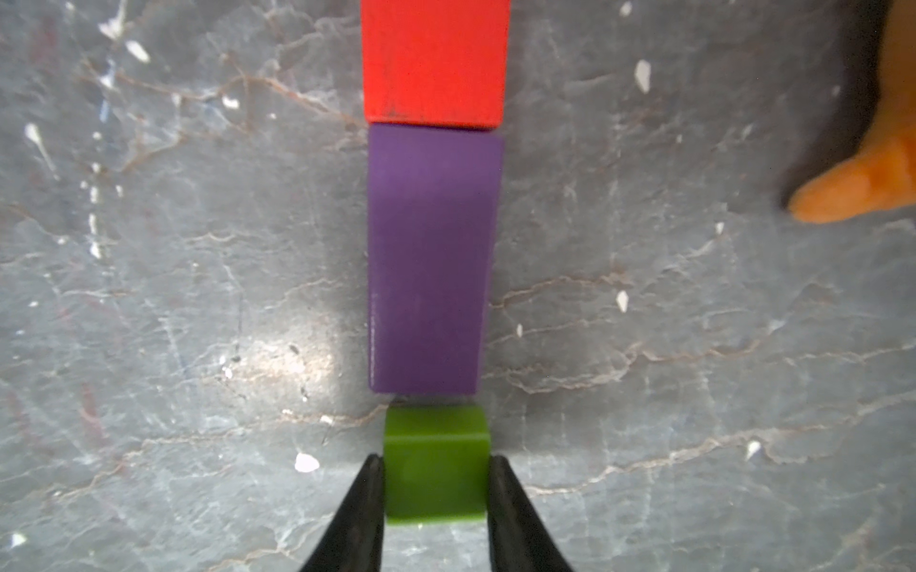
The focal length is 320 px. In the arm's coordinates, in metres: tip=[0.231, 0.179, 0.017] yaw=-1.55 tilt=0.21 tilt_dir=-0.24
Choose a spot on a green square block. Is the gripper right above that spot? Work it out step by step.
Green square block: pixel (437, 439)
Spot straight below the gripper: (445, 469)
Gap right in the image ≈ -0.002 m
Gap up in the image ≈ 0.012 m
Image right, in the arm's axes = (cos(yaw), sin(yaw)) = (cos(-1.55), sin(-1.55)) = (0.021, -1.000)
Image up, in the arm's axes = (-sin(yaw), cos(yaw)) = (1.000, 0.021)
Move = gap right × image right + gap up × image up = -0.002 × (0.021, -1.000) + 0.012 × (1.000, 0.021) = (0.012, 0.002) m
New position = tip + move = (0.231, 0.179) + (0.012, 0.002) = (0.243, 0.181) m
Distance to move = √(0.012² + 0.002²) = 0.012 m
Lined up (within 0.02 m)? 0.012 < 0.02, so yes
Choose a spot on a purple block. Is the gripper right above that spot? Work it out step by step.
Purple block: pixel (434, 169)
Spot straight below the gripper: (445, 469)
Gap right in the image ≈ -0.003 m
Gap up in the image ≈ 0.078 m
Image right, in the arm's axes = (cos(yaw), sin(yaw)) = (cos(-1.55), sin(-1.55)) = (0.021, -1.000)
Image up, in the arm's axes = (-sin(yaw), cos(yaw)) = (1.000, 0.021)
Move = gap right × image right + gap up × image up = -0.003 × (0.021, -1.000) + 0.078 × (1.000, 0.021) = (0.078, 0.005) m
New position = tip + move = (0.231, 0.179) + (0.078, 0.005) = (0.309, 0.184) m
Distance to move = √(0.078² + 0.005²) = 0.078 m
Lined up (within 0.02 m)? 0.078 ≥ 0.02, so no
